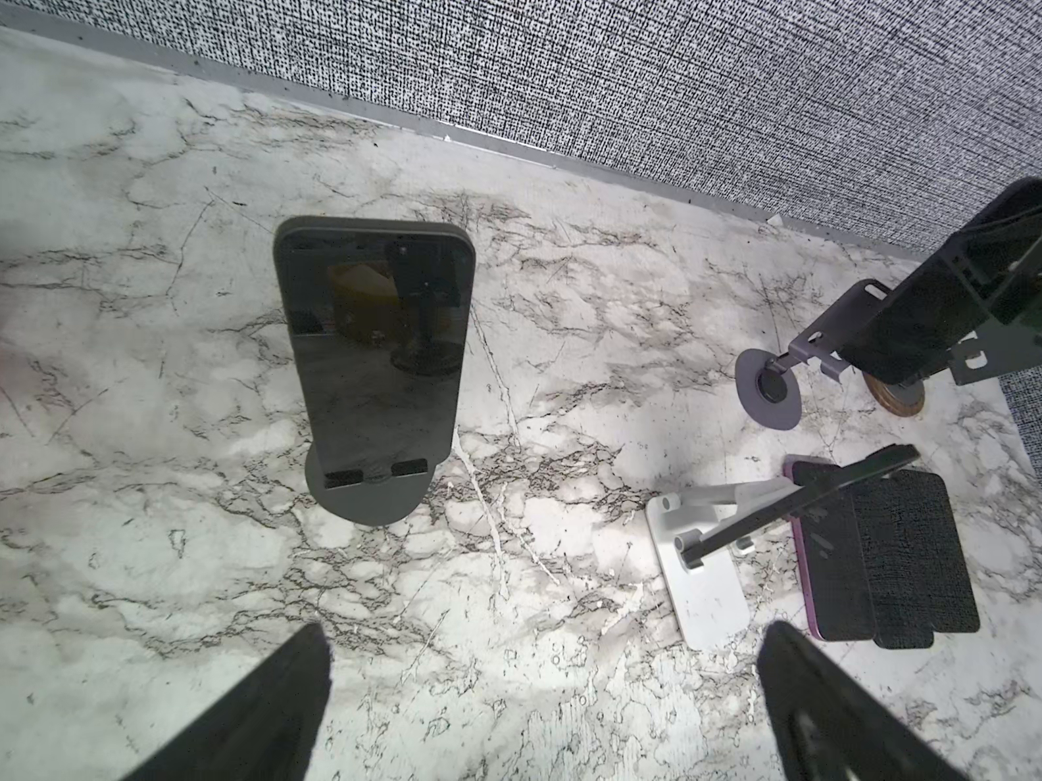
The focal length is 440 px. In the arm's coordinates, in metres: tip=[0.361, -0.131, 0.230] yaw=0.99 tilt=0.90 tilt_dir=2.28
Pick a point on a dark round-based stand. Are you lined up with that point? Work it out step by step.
Dark round-based stand: pixel (768, 390)
Spot straight below the gripper: (426, 610)
Offset right in the picture: about 0.319 m
Offset up in the picture: about 0.185 m
Picture right, in the arm's axes = (cos(yaw), sin(yaw)) = (cos(0.99), sin(0.99)) = (0.549, 0.836)
Picture up, in the arm's axes = (-sin(yaw), cos(yaw)) = (-0.836, 0.549)
Move = offset right * picture right + offset up * picture up = 0.319 * (0.549, 0.836) + 0.185 * (-0.836, 0.549) = (0.020, 0.368) m
Goal = tip + move = (0.361, -0.131) + (0.020, 0.368) = (0.381, 0.237) m
Length of the move = sqrt(0.020^2 + 0.368^2) = 0.369 m
Lined up (within 0.02 m)? 0.369 >= 0.02, so no
